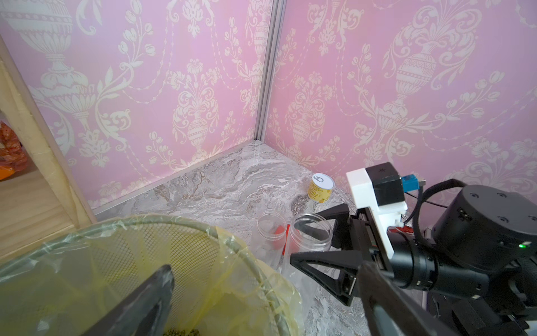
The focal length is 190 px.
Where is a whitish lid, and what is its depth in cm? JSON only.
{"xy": [323, 181], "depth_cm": 62.4}
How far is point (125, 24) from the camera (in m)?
0.39
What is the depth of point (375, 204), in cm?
18.9
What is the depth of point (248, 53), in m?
0.67
